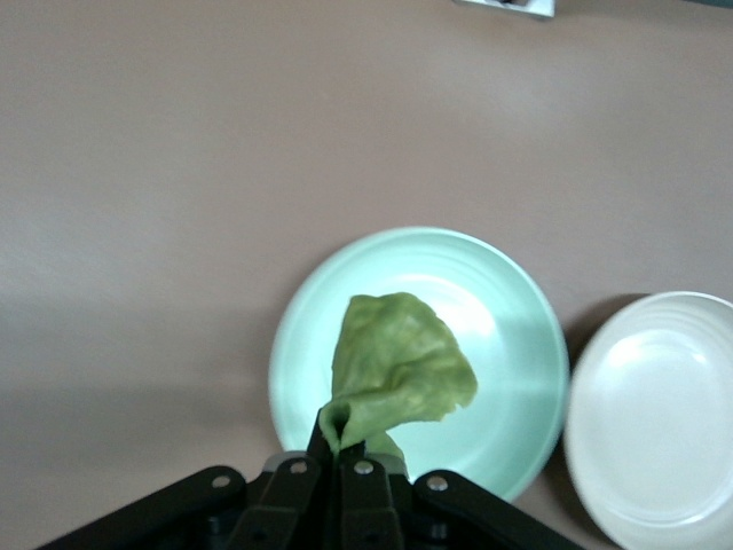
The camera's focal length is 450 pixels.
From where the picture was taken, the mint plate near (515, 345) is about 0.320 m away.
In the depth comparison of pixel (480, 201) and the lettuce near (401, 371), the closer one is the lettuce near (401, 371).
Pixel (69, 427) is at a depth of 0.278 m.
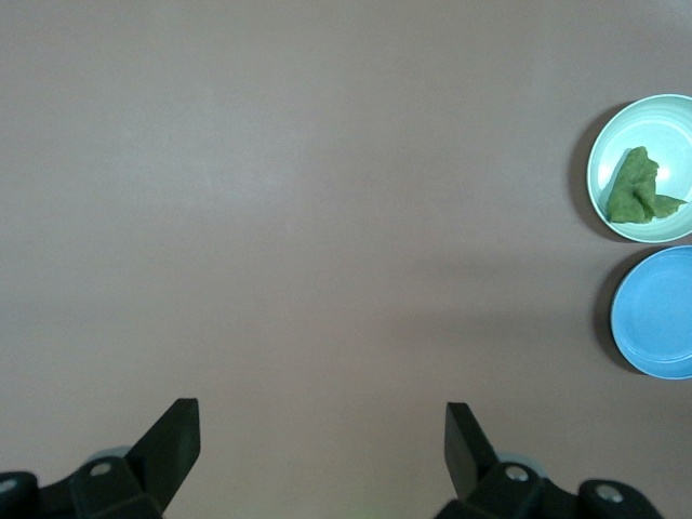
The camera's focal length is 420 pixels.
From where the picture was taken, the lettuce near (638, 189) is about 0.579 m away.
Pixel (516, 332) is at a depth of 0.625 m.
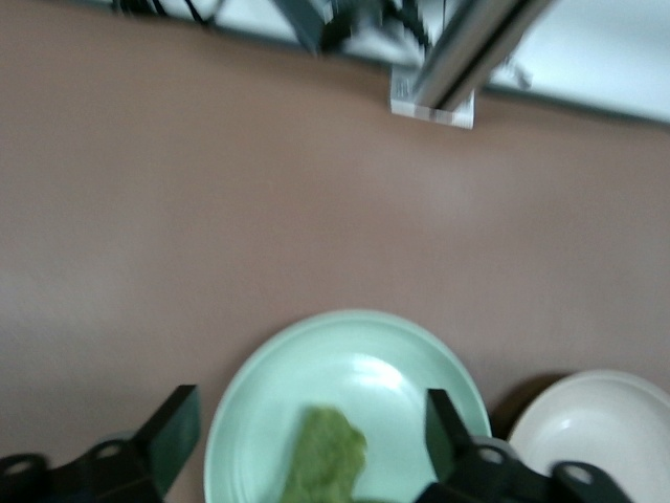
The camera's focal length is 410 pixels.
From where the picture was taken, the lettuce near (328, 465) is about 0.262 m away.
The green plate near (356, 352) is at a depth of 0.287 m.
